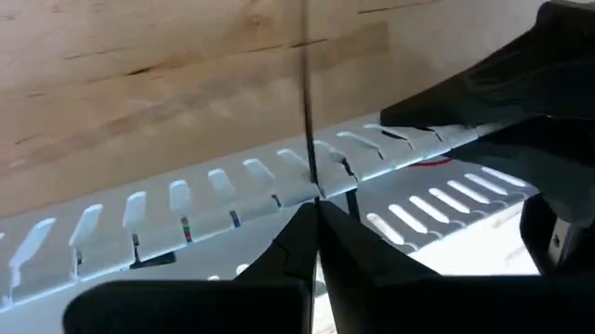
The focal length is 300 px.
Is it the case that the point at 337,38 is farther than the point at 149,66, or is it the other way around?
the point at 337,38

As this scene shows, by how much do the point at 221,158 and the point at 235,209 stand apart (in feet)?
0.12

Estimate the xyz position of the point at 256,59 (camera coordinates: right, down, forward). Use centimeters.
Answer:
(-1.5, -4.2, 12.0)

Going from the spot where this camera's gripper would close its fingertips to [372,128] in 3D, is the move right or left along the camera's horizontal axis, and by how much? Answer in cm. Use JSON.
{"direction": "right", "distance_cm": 2.4}

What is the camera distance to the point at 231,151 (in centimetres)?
13.2

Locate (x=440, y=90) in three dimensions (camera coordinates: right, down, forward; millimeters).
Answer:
(59, -30, 122)

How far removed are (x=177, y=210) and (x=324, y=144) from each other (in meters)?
0.06

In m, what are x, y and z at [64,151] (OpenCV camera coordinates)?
(-0.082, -0.005, 0.107)

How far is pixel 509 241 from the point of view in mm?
271

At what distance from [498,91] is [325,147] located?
2.59 inches

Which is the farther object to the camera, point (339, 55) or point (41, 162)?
point (339, 55)

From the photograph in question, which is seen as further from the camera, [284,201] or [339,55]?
[339,55]

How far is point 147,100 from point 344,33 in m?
0.09

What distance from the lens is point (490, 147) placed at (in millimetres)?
121

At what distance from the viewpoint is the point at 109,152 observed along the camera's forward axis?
0.369ft

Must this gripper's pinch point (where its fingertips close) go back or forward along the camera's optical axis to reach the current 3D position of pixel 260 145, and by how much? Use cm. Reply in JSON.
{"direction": "forward", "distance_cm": 2.7}

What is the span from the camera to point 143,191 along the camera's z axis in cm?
11.5

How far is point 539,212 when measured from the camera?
166mm

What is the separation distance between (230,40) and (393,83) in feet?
0.27

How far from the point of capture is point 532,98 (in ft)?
0.34

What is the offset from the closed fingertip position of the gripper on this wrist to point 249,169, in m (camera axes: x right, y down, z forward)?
(-0.029, -0.017, 0.012)

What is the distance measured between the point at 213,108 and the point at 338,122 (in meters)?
0.06

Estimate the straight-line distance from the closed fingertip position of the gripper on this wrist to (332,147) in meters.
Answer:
0.03

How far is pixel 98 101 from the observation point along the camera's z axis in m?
0.10

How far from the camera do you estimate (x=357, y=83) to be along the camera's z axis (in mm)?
143
